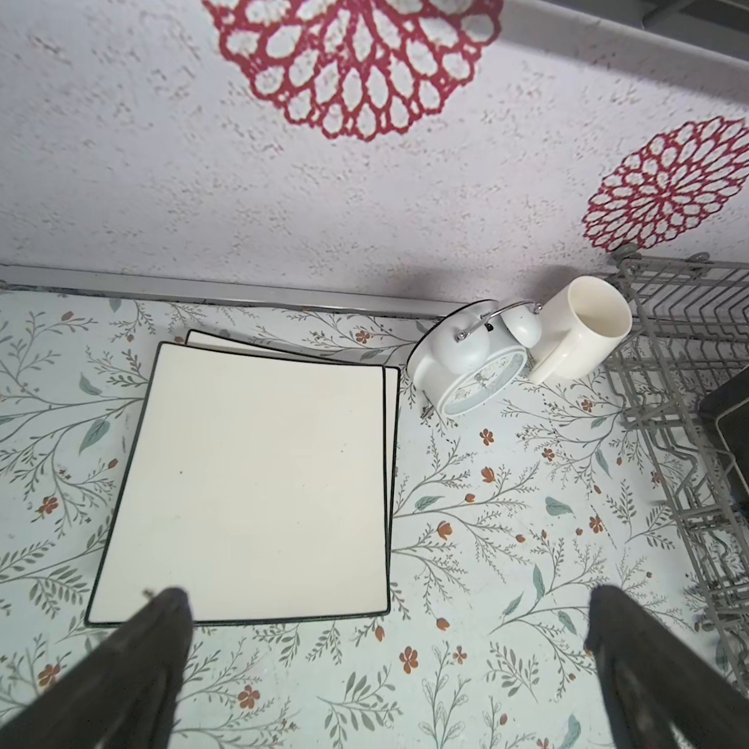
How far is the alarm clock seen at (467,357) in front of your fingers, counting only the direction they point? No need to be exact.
For the fingertips to be even with the alarm clock seen at (467,357), the arm must advance 10 in.
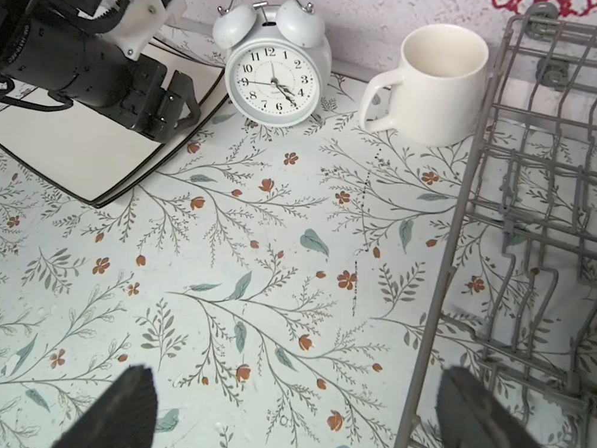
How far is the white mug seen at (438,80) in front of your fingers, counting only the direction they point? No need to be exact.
For the fingertips to be even with the white mug seen at (438,80), the arm must advance 12 in.
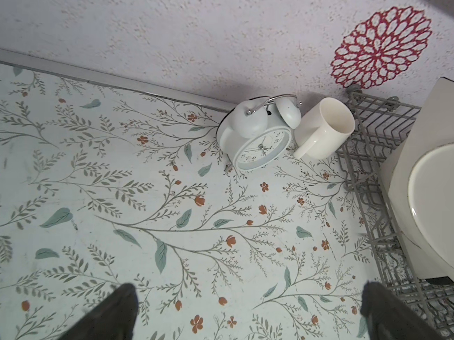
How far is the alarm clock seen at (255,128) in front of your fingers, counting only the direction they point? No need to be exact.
For the fingertips to be even with the alarm clock seen at (255,128), the arm must advance 8 in.
